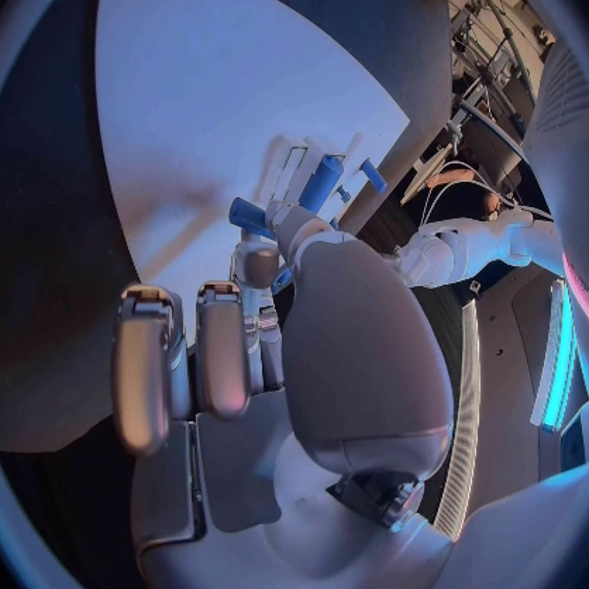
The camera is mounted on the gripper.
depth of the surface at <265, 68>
It's roughly 2.7 in from the lens.
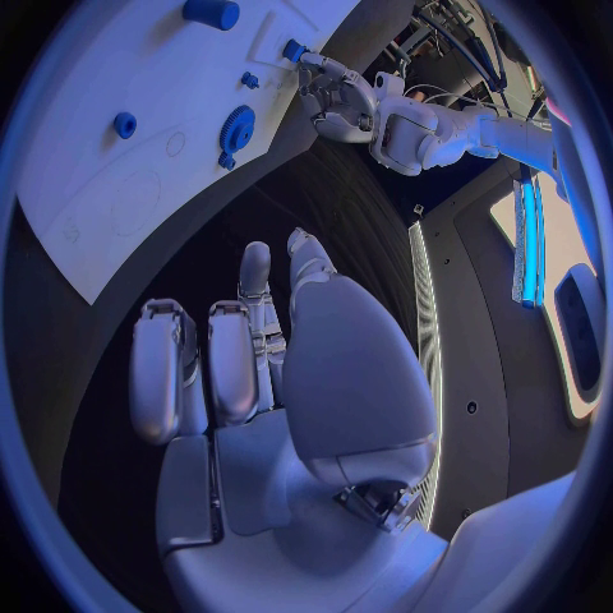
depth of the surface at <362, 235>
It's roughly 53.4 in from the lens.
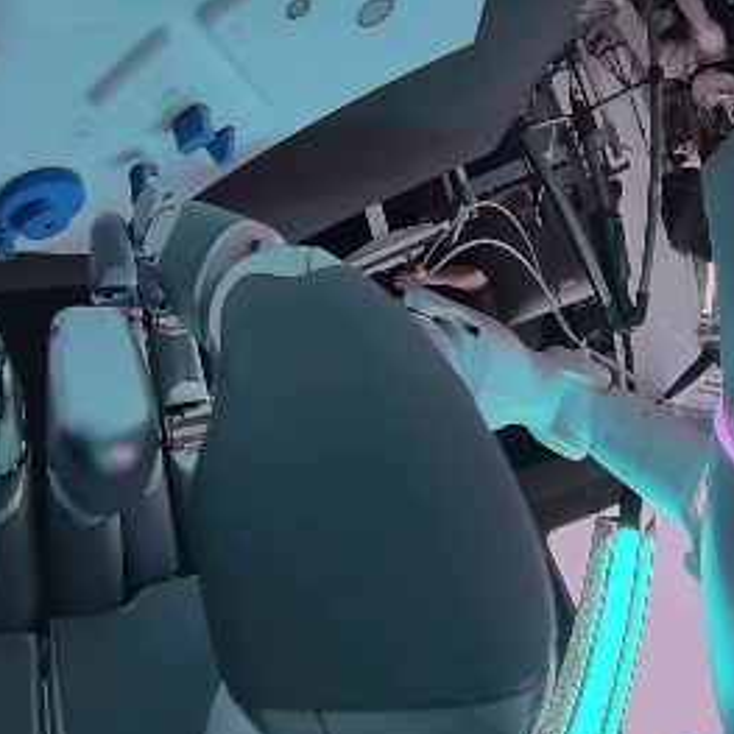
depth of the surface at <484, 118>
It's roughly 18.5 in from the lens.
